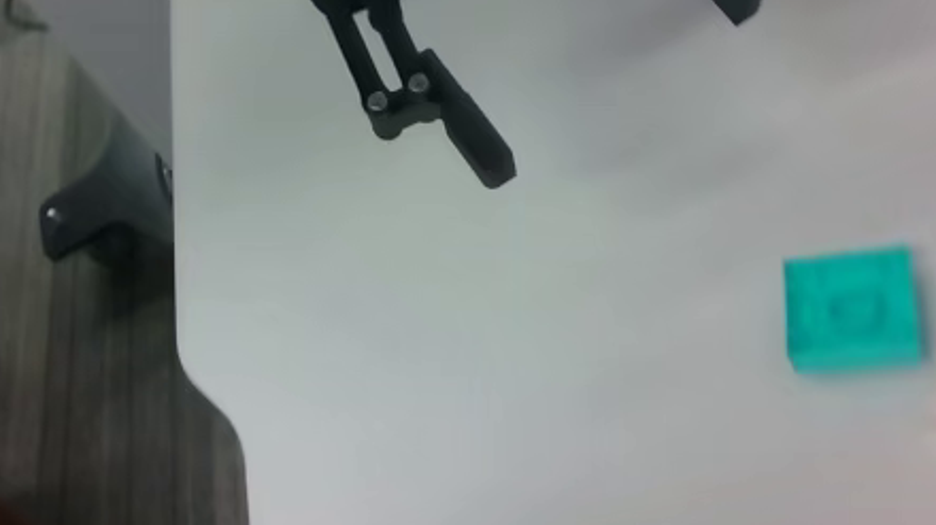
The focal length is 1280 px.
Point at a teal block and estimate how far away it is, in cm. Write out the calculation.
Position in the image: (851, 309)
Edge pixels: (850, 251), (859, 370)
Apparent size = sqrt((859 - 850)^2 + (370 - 251)^2) = 119 px
Actual size ≈ 3.2 cm
Depth = focal length * actual size / apparent size = 1280 * 3.2 / 119 = 34.4 cm
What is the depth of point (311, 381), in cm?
42.1
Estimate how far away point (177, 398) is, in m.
1.450
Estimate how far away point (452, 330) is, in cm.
40.6
